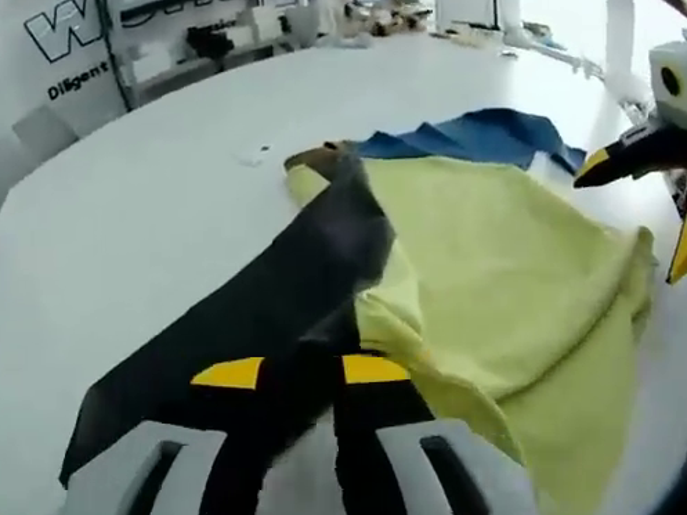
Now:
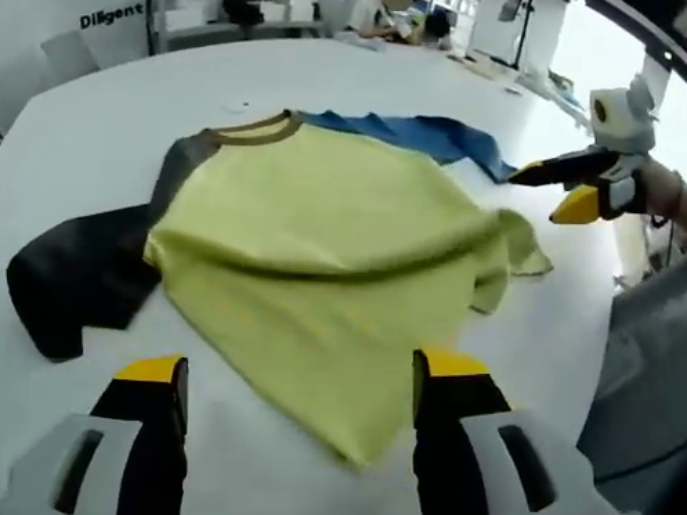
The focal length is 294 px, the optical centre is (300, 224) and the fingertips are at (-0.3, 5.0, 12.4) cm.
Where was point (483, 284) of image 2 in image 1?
[635, 320]
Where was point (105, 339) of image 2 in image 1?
out of view
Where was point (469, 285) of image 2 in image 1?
[625, 332]
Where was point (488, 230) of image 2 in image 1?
[630, 259]
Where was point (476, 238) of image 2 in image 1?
[624, 275]
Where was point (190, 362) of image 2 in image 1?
out of view
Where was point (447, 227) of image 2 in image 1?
[602, 277]
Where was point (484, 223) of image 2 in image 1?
[627, 253]
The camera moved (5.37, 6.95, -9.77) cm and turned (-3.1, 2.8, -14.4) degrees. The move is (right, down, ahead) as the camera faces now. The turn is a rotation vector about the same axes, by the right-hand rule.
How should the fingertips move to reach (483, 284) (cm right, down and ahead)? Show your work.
Match in image 1: (635, 320)
Lens distortion: too large to triangulate
Depth ~ 20.4 cm
Right of the camera ~ 15.0 cm
Down from the camera ~ 4.9 cm
Offset = (right, down, depth) - fingertips = (15.0, 4.9, 20.4) - (-0.3, 5.0, 12.4) = (15.3, -0.1, 8.0) cm
Is that point where the fingertips would close? no
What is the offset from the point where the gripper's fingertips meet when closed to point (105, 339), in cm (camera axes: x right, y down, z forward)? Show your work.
Match in image 1: out of view, so can't triangulate
Depth ~ 15.7 cm
Right of the camera ~ -13.3 cm
Down from the camera ~ 7.9 cm
Offset = (right, down, depth) - fingertips = (-13.3, 7.9, 15.7) - (-0.3, 5.0, 12.4) = (-13.0, 2.9, 3.3) cm
Is that point where the fingertips would close? no
